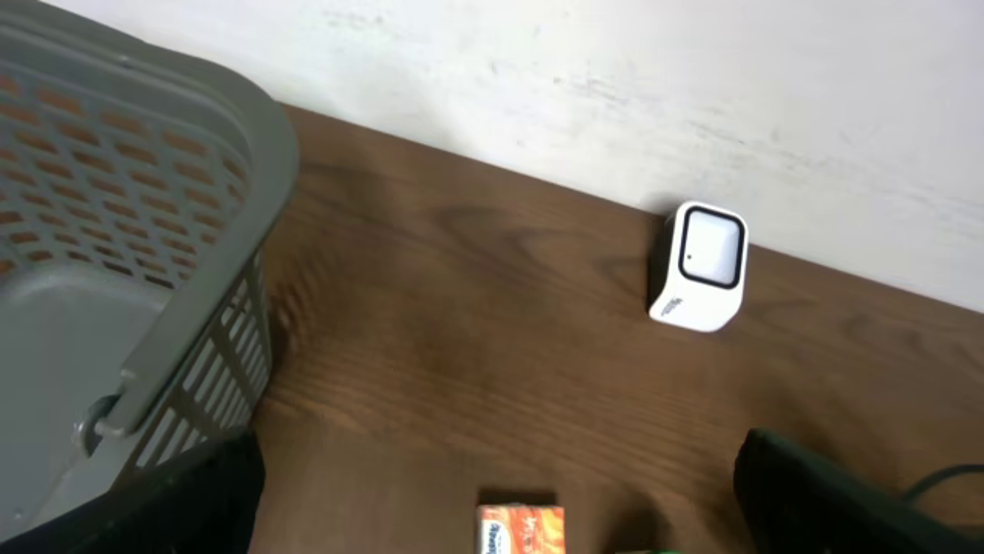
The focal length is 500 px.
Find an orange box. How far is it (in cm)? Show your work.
Pixel: (520, 530)
Endpoints: (478, 529), (563, 529)
Apparent span = 563 - 478 = 85 px
True span ≈ 7.1 cm
Depth = focal length * true span / apparent span = 500 * 7.1 / 85 = 41.8 cm
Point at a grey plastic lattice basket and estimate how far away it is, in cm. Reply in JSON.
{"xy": [148, 146], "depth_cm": 29.0}
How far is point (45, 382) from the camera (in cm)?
40.2
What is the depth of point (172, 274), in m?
0.424
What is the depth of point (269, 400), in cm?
44.1
